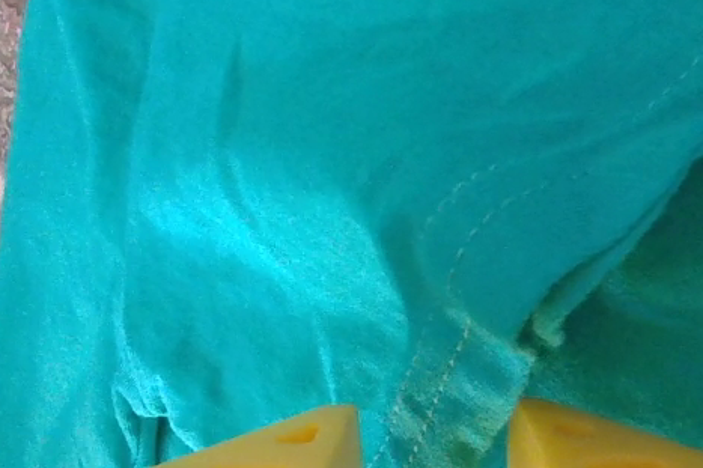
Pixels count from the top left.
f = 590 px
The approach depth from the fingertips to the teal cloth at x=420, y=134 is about 1.2 inches.
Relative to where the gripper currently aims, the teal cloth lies 0.1 inches to the left and 1.5 inches up.
